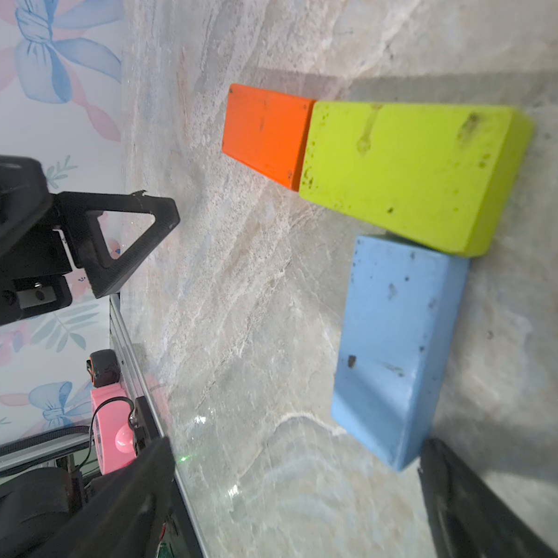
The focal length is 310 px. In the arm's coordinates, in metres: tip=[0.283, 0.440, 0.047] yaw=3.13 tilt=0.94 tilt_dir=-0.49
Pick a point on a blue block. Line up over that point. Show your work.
Blue block: pixel (397, 348)
Spot straight below the gripper: (341, 437)
Error right in the picture ≈ 0.021 m
Error up in the picture ≈ 0.033 m
Picture right, in the arm's axes = (cos(yaw), sin(yaw)) = (cos(3.13), sin(3.13)) = (-1.000, 0.012)
Picture up, in the arm's axes = (-sin(yaw), cos(yaw)) = (-0.012, -1.000)
Move = error right * picture right + error up * picture up = 0.021 * (-1.000, 0.012) + 0.033 * (-0.012, -1.000) = (-0.021, -0.033) m
Target = tip + move = (0.283, 0.440) + (-0.021, -0.033) = (0.262, 0.407) m
Distance to move = sqrt((-0.021)^2 + (-0.033)^2) = 0.039 m
Lined up to begin with (within 0.02 m)? 0.039 >= 0.02, so no
